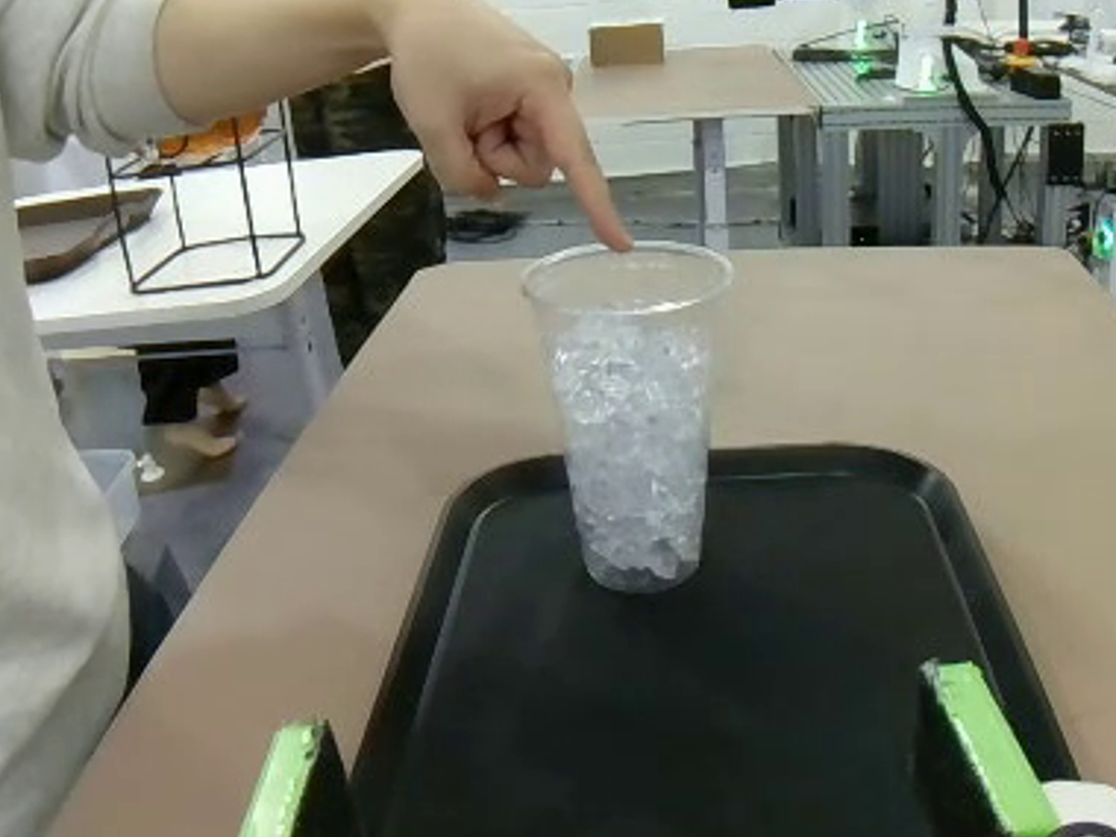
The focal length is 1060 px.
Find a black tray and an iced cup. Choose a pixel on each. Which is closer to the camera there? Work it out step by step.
Black tray: pixel (556, 829), depth ≈ 36.5 cm
Iced cup: pixel (638, 415), depth ≈ 44.5 cm
Depths: 36.5 < 44.5
Answer: black tray
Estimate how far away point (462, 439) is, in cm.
64.1
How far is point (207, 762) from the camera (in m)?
0.40
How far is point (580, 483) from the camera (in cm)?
47.3
